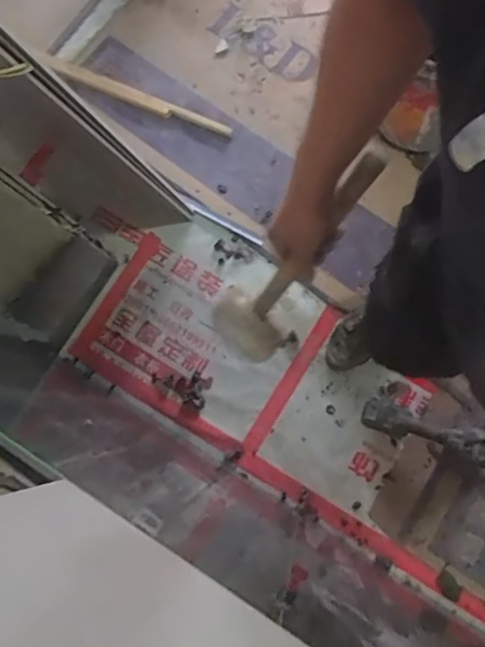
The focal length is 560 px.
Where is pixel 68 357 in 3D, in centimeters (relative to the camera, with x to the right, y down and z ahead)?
(-43.0, 7.8, 144.9)

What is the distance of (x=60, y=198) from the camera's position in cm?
152.1

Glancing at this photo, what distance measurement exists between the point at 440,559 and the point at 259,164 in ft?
3.549

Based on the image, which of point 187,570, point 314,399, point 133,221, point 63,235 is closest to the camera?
point 187,570

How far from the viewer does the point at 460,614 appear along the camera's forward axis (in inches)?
50.14

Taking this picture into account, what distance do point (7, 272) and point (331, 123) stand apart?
0.796 meters

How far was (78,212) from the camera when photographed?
1.527m

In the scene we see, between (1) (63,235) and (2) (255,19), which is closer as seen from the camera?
(1) (63,235)

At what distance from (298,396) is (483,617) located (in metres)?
0.630

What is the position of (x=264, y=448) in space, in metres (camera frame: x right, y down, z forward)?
(0.056, 0.299, 1.384)

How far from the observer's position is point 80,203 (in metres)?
1.526

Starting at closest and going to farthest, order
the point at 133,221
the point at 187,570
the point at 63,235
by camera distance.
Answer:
the point at 187,570
the point at 63,235
the point at 133,221

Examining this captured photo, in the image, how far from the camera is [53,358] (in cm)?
140.2

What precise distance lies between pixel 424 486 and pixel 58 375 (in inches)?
36.05

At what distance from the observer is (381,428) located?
4.295ft

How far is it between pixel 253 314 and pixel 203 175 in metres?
0.875

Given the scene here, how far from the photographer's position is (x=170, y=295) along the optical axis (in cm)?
148.0

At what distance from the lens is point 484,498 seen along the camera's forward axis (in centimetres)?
131.5

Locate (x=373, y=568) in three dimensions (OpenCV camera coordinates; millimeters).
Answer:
(307, 561, 1324)

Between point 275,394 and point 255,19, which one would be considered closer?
point 275,394

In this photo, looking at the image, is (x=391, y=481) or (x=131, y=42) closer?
(x=391, y=481)

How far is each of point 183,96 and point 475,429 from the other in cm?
117.6

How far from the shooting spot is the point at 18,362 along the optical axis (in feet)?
4.066
